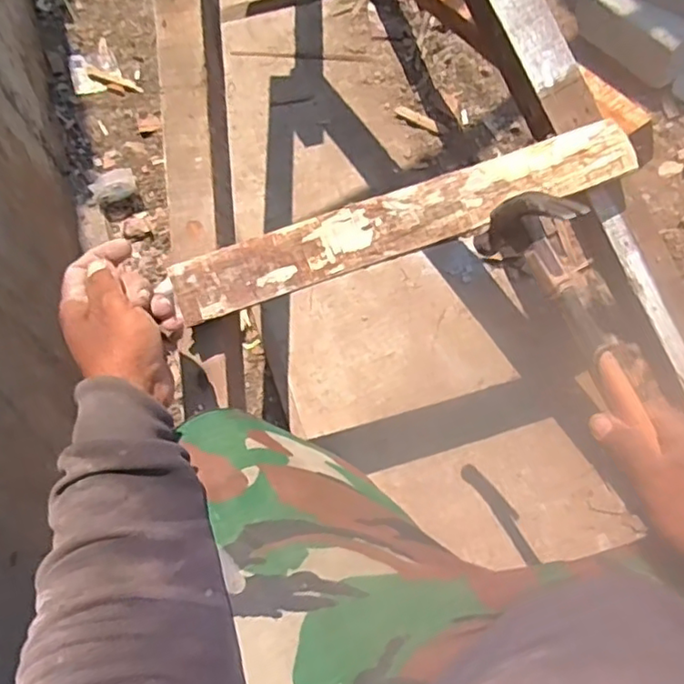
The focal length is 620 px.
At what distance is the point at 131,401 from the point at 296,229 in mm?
222

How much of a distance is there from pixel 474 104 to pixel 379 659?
3.211ft

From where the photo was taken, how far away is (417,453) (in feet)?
2.944

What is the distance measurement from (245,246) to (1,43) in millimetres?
701

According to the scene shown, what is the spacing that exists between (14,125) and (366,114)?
0.577 metres

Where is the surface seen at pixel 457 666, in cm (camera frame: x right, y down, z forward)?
(7.6, 21.4, 41.2)

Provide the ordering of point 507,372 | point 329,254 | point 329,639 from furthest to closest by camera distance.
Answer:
point 507,372, point 329,254, point 329,639

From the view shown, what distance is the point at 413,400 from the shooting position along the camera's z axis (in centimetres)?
91.3

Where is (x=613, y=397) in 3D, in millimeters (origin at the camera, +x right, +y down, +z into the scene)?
(207, 42, 476)

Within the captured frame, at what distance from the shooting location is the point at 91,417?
42.9 centimetres

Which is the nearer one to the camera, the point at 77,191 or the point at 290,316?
the point at 290,316

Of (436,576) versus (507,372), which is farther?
(507,372)

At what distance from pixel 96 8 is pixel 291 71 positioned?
47.7 centimetres

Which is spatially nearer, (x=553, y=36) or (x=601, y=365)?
(x=601, y=365)

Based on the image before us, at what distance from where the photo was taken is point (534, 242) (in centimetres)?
48.3

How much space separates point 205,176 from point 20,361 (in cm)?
29.6

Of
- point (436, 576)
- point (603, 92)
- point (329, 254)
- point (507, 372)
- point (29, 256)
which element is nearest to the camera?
point (436, 576)

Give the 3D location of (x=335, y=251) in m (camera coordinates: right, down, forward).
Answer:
(-0.006, -0.082, 0.568)

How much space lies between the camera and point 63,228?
3.226 ft

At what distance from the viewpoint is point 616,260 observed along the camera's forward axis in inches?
24.75

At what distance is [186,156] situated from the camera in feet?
1.975

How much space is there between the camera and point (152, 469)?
0.418 metres

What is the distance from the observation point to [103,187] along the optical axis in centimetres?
108.6
